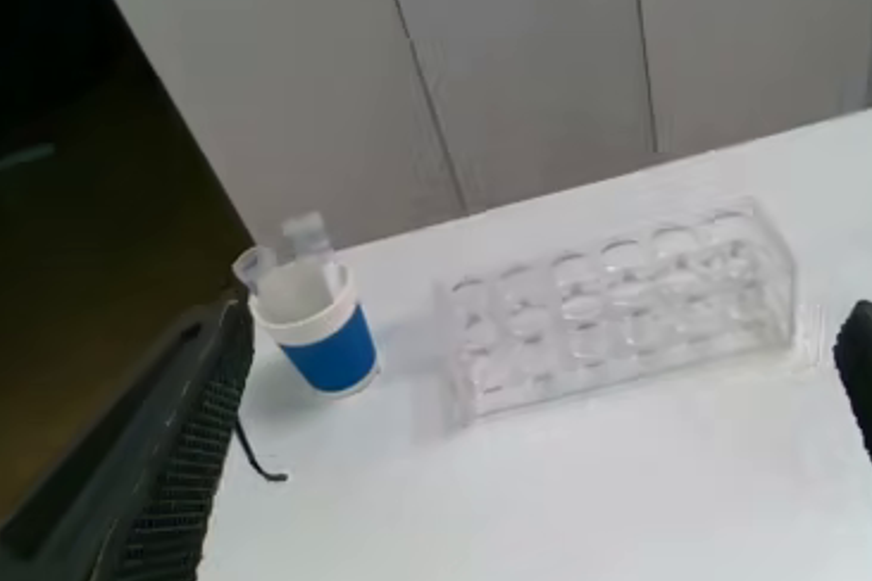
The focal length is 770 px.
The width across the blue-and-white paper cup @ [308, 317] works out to 7 cm.
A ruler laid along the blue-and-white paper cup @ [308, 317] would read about 11 cm.
